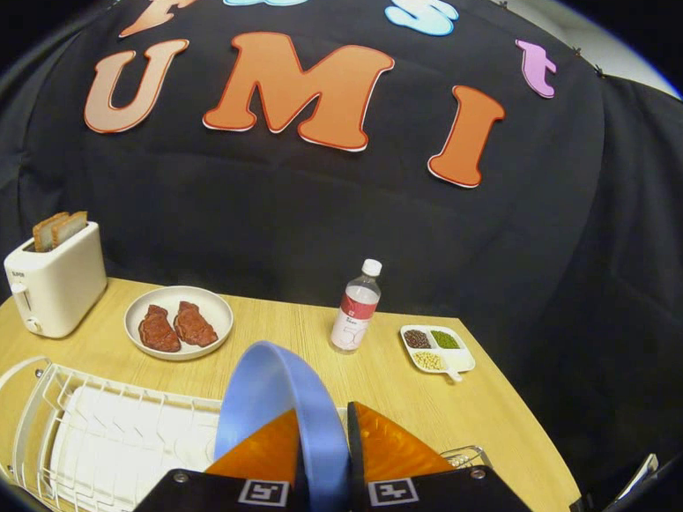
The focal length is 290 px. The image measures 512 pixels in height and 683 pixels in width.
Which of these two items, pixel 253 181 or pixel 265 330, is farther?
pixel 253 181

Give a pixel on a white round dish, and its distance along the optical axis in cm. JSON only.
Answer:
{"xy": [179, 322], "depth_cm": 43.2}

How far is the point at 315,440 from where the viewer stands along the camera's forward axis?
0.09 metres

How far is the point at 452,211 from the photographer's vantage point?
66.5 cm

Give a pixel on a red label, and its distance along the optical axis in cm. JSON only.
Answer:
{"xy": [358, 309], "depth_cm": 46.0}

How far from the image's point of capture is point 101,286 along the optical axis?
1.452ft

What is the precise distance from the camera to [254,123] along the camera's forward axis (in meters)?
0.52

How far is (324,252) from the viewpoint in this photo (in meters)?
0.67

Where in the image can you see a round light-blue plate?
[270, 389]

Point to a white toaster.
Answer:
(54, 284)

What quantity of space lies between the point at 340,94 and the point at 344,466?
65.3 centimetres

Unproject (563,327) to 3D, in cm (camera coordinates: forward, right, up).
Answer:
(67.5, 69.9, -22.5)

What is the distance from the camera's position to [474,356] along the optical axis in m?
0.56

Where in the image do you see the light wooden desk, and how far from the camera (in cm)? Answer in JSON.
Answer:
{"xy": [460, 418], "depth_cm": 37.4}

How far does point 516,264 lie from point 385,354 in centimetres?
51.3

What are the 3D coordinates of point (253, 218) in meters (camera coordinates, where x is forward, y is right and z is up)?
(0.613, -0.192, 0.099)

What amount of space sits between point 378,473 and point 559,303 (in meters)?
0.93

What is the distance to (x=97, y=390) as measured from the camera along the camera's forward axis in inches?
9.28

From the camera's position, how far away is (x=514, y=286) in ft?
2.45

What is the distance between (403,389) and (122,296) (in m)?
0.59

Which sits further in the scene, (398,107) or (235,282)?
(235,282)

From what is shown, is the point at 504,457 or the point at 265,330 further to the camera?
the point at 265,330

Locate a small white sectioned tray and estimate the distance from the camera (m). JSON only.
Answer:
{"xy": [436, 349], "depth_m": 0.534}
